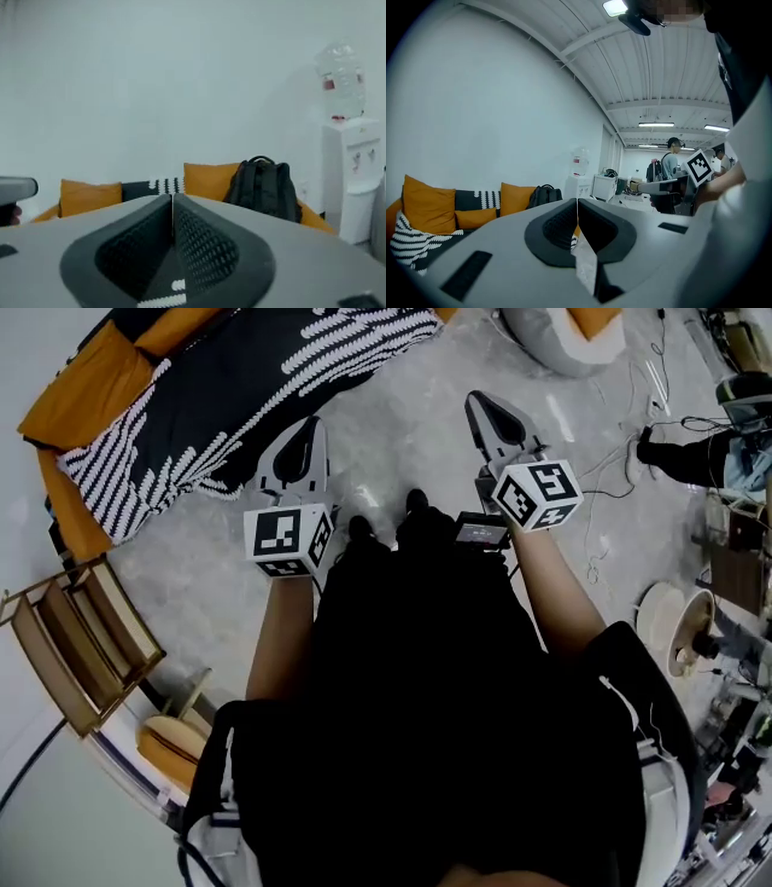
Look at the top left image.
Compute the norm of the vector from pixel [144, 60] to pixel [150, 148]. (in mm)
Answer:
561
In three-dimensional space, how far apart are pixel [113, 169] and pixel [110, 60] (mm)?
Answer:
731
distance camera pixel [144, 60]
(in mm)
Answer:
968
